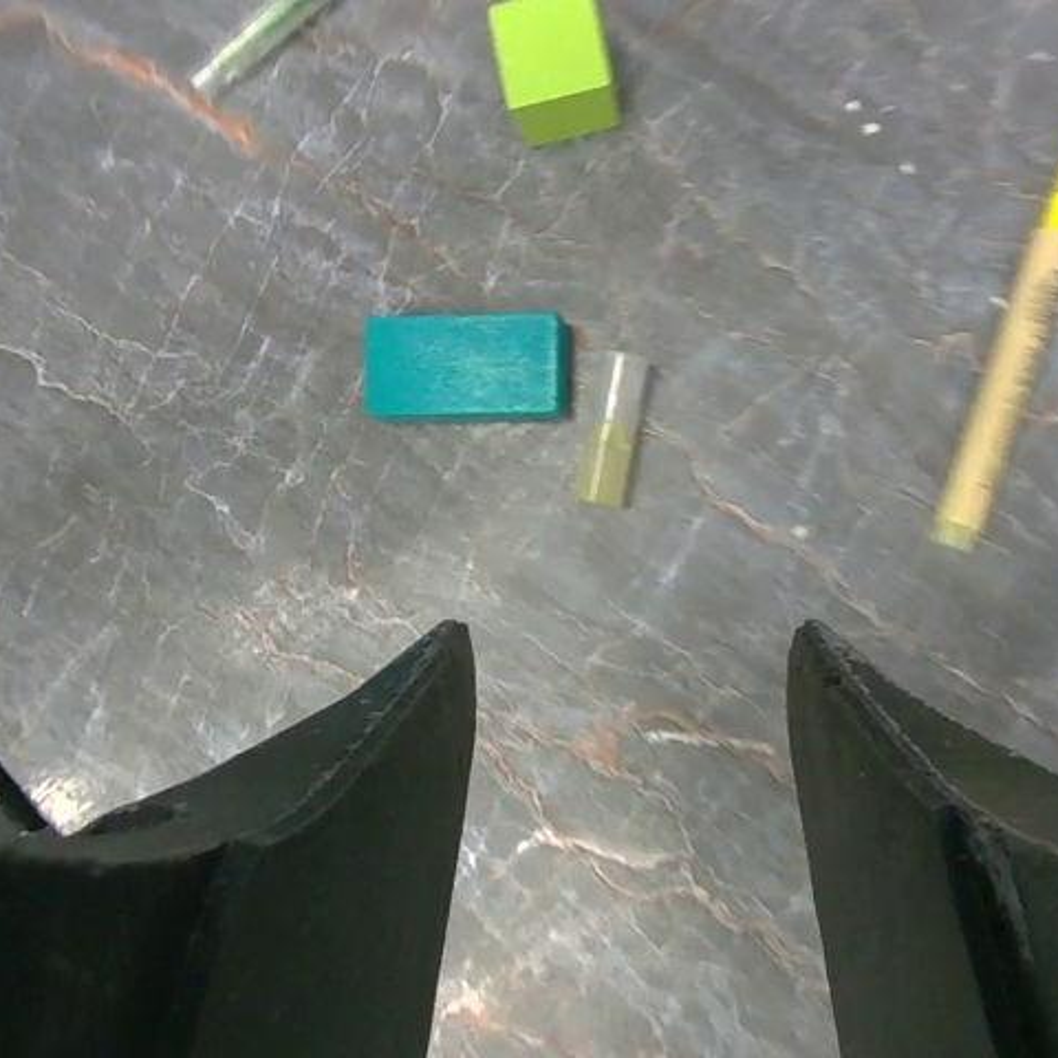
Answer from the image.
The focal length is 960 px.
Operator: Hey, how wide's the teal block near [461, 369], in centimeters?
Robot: approx. 2.6 cm
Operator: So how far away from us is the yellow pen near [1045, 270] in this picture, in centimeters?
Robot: approx. 22.9 cm
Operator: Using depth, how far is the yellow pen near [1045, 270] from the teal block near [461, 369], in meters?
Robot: approx. 0.144 m
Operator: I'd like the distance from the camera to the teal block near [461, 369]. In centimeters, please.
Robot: approx. 23.7 cm
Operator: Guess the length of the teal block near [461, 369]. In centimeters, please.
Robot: approx. 5.2 cm
